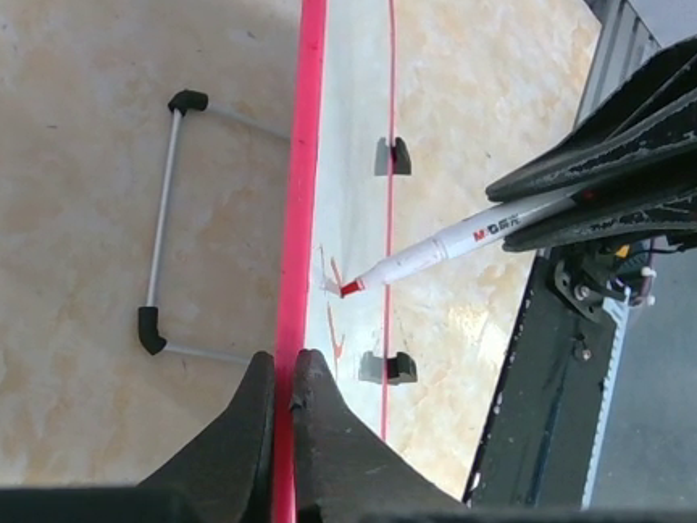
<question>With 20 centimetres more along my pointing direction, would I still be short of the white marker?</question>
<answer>No.</answer>
